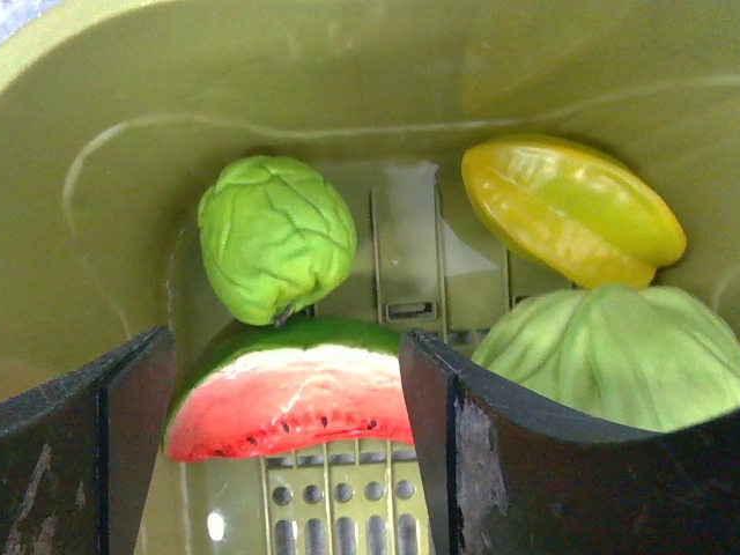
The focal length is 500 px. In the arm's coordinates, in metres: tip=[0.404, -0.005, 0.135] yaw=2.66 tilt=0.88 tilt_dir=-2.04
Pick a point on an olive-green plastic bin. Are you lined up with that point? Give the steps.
Olive-green plastic bin: at (4, 232)
Spot straight below the gripper: (296, 319)
Gap right in the picture ≈ -0.073 m
Gap up in the picture ≈ 0.030 m
Picture right, in the arm's axes = (cos(yaw), sin(yaw)) = (cos(2.66), sin(2.66)) = (-0.886, 0.463)
Picture up, in the arm's axes = (-sin(yaw), cos(yaw)) = (-0.463, -0.886)
Move = gap right · picture right + gap up · picture up = -0.073 · (-0.886, 0.463) + 0.030 · (-0.463, -0.886) = (0.051, -0.060) m
New position = tip + move = (0.404, -0.005) + (0.051, -0.060) = (0.455, -0.065) m
Distance to move = √(0.051² + (-0.060)²) = 0.079 m
Lined up (within 0.02 m)? 0.079 ≥ 0.02, so no
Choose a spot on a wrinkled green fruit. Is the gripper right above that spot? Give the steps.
Wrinkled green fruit: at (274, 237)
Spot straight below the gripper: (296, 319)
Gap right in the picture ≈ -0.006 m
Gap up in the picture ≈ 0.033 m
Picture right, in the arm's axes = (cos(yaw), sin(yaw)) = (cos(2.66), sin(2.66)) = (-0.886, 0.463)
Picture up, in the arm's axes = (-sin(yaw), cos(yaw)) = (-0.463, -0.886)
Move = gap right · picture right + gap up · picture up = -0.006 · (-0.886, 0.463) + 0.033 · (-0.463, -0.886) = (-0.010, -0.032) m
New position = tip + move = (0.404, -0.005) + (-0.010, -0.032) = (0.394, -0.037) m
Distance to move = √((-0.010)² + (-0.032)²) = 0.034 m
Lined up (within 0.02 m)? 0.034 ≥ 0.02, so no
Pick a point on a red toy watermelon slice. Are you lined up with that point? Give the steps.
Red toy watermelon slice: at (291, 405)
Spot straight below the gripper: (296, 319)
Gap right in the picture ≈ -0.002 m
Gap up in the picture ≈ -0.039 m
Picture right, in the arm's axes = (cos(yaw), sin(yaw)) = (cos(2.66), sin(2.66)) = (-0.886, 0.463)
Picture up, in the arm's axes = (-sin(yaw), cos(yaw)) = (-0.463, -0.886)
Move = gap right · picture right + gap up · picture up = -0.002 · (-0.886, 0.463) + (-0.039) · (-0.463, -0.886) = (0.020, 0.034) m
New position = tip + move = (0.404, -0.005) + (0.020, 0.034) = (0.424, 0.029) m
Distance to move = √(0.020² + 0.034²) = 0.039 m
Lined up (within 0.02 m)? 0.039 ≥ 0.02, so no
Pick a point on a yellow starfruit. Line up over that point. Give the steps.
Yellow starfruit: at (569, 208)
Spot straight below the gripper: (296, 319)
Gap right in the picture ≈ 0.111 m
Gap up in the picture ≈ 0.046 m
Picture right, in the arm's axes = (cos(yaw), sin(yaw)) = (cos(2.66), sin(2.66)) = (-0.886, 0.463)
Picture up, in the arm's axes = (-sin(yaw), cos(yaw)) = (-0.463, -0.886)
Move = gap right · picture right + gap up · picture up = 0.111 · (-0.886, 0.463) + 0.046 · (-0.463, -0.886) = (-0.120, 0.011) m
New position = tip + move = (0.404, -0.005) + (-0.120, 0.011) = (0.284, 0.006) m
Distance to move = √((-0.120)² + 0.011²) = 0.121 m
Lined up before moving (within 0.02 m)? 0.121 ≥ 0.02, so no
